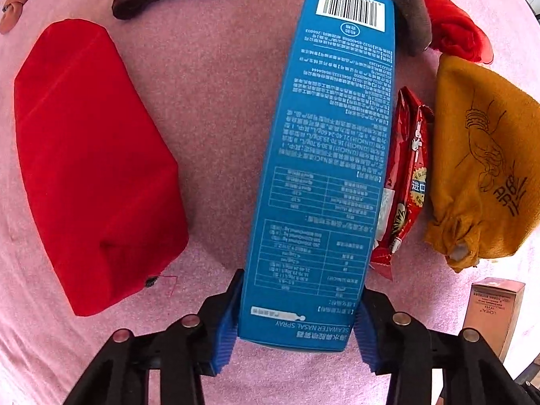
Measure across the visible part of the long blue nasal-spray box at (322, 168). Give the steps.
Real span ~ 4.5 cm
Edge pixels: (264, 158), (384, 180)
Apparent span = sqrt((384 - 264)**2 + (180 - 158)**2) = 122 px
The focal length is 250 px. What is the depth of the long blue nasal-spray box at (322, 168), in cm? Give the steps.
Depth = focal length * real span / apparent span = 250 * 4.5 / 122 = 9.2 cm
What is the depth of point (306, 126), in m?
0.08
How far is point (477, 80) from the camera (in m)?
0.10
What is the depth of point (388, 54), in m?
0.09
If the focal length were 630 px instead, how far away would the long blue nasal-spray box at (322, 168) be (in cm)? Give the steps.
Depth = focal length * real span / apparent span = 630 * 4.5 / 122 = 23.2 cm
